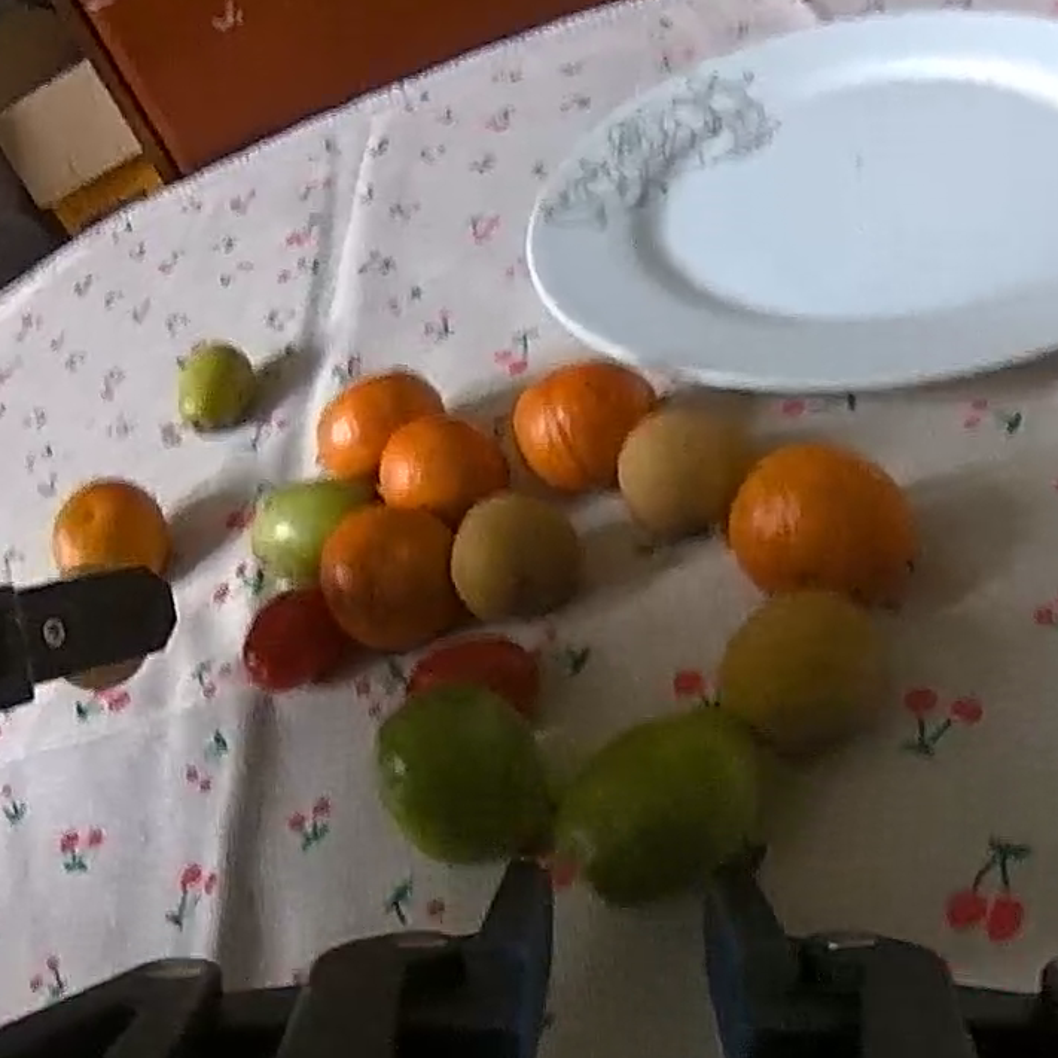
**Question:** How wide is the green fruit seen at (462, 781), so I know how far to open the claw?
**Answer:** 29mm wide.

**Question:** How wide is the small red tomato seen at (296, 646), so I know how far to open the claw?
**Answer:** 23mm wide.

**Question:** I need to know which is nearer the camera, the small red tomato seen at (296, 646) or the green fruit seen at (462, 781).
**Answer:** The green fruit is nearer the lens.

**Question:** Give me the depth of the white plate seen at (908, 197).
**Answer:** 290mm from the camera.

